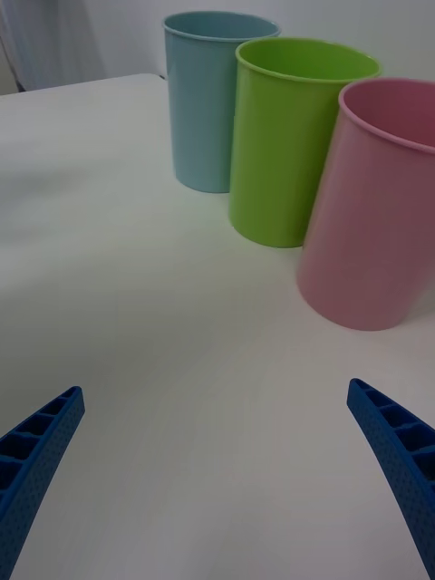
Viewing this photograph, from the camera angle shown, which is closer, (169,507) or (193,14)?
(169,507)

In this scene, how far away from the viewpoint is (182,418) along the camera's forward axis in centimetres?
34.3

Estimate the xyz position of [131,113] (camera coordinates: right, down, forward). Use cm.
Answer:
(-18.5, -40.6, 80.2)

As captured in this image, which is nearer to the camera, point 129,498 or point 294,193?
point 129,498

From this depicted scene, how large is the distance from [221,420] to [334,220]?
0.225m

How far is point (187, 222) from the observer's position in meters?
0.545

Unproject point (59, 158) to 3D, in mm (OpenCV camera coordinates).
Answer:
(-287, -251, 658)

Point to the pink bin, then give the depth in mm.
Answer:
[374, 209], 312 mm

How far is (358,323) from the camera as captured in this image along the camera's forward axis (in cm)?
41.3

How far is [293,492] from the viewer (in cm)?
30.3

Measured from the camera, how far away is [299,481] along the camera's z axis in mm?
308

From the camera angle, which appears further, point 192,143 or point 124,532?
point 192,143

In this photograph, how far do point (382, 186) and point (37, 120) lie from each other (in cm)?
75.3

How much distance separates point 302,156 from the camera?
0.408m

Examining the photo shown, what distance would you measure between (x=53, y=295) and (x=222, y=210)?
28.4 cm

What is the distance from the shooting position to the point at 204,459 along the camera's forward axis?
31.8 centimetres

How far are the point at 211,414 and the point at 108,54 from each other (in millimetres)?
1353

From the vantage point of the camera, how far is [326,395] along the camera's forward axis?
364 millimetres
